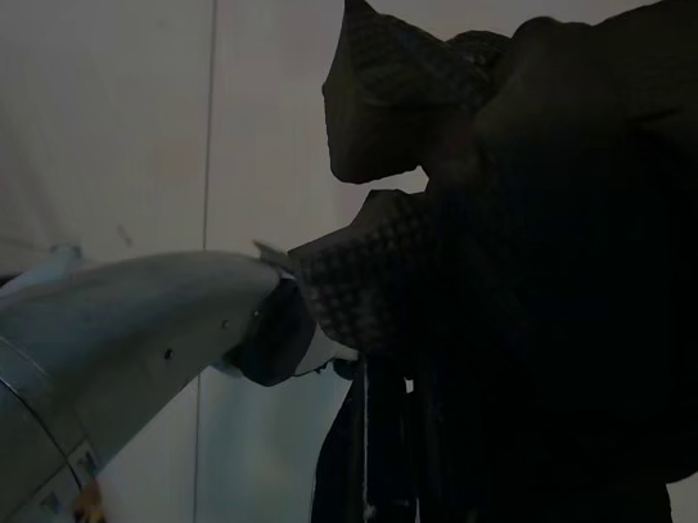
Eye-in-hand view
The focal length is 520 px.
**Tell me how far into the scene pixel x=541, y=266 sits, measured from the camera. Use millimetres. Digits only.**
65

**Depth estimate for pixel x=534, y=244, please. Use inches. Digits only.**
2.5

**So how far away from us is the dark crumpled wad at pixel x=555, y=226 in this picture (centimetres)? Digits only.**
6.4

